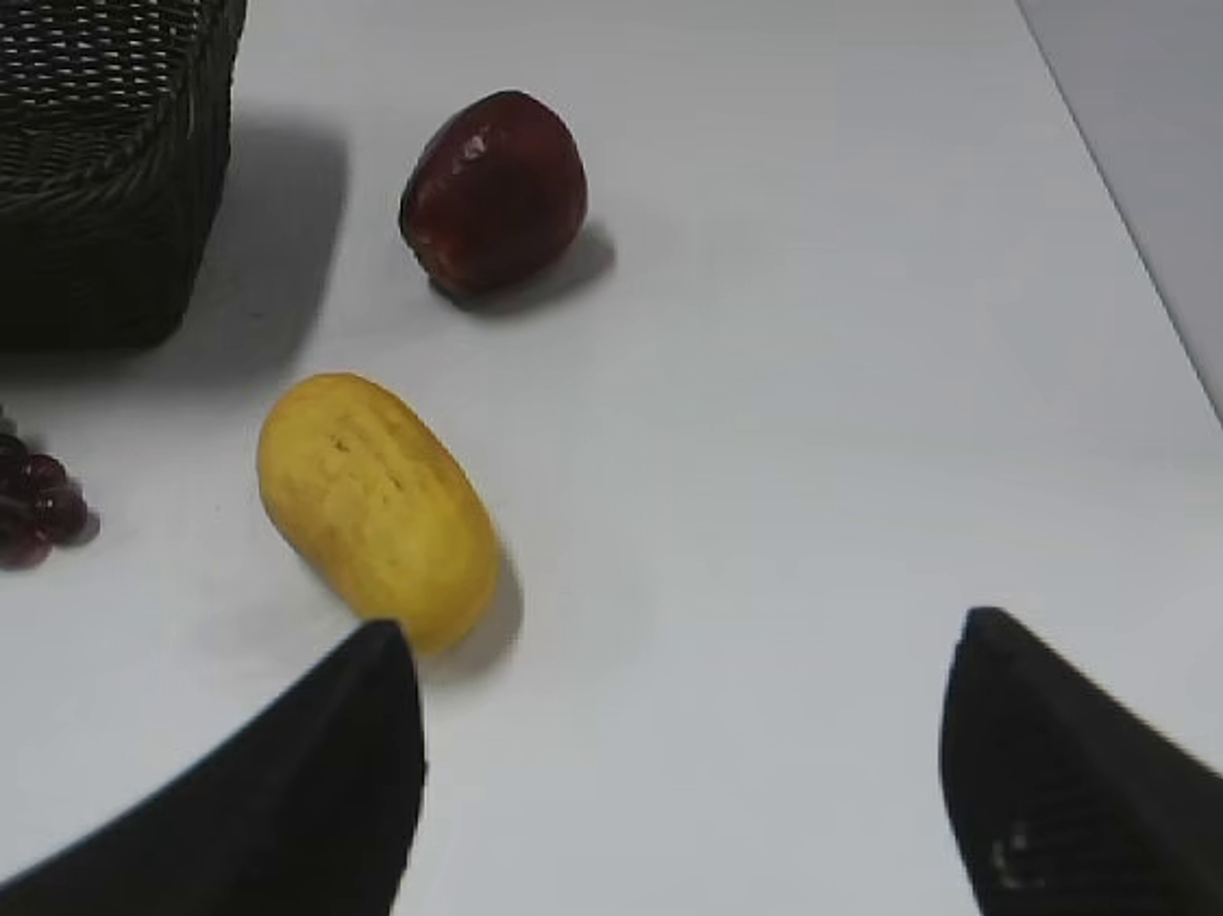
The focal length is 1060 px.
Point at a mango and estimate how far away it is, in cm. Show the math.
Pixel: (364, 490)
Endpoints: (318, 569), (445, 447)
Size in the image = sqrt((445 - 318)^2 + (569 - 447)^2) = 176 px
Physical size ≈ 5.6 cm
Depth = focal length * physical size / size in the image = 1060 * 5.6 / 176 = 33.7 cm
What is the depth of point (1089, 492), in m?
0.430
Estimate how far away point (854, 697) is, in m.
0.371
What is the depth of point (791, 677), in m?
0.374
